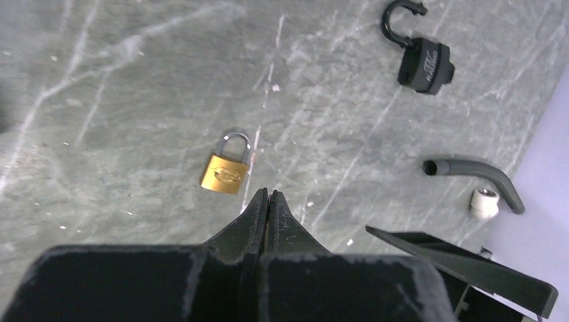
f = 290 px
How far is the black padlock @ column 427, row 67 from me, looking through this camera? (in cm) Return JSON.
Answer:
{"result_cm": 32}
How far should the jaws open to grab the brass padlock @ column 226, row 170? (in cm) Return JSON.
Answer:
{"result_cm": 4}
If you measured the brass padlock @ column 226, row 170 with a tape, what would you get along its longest side? (in cm) Return JSON.
Answer:
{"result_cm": 6}
Can you measure the black padlock @ column 427, row 67 to the brass padlock @ column 226, row 170? (in cm) Return JSON.
Answer:
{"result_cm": 24}
How much distance separates the camera from the brass padlock @ column 226, row 170? (in cm) Return JSON.
Answer:
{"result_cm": 26}
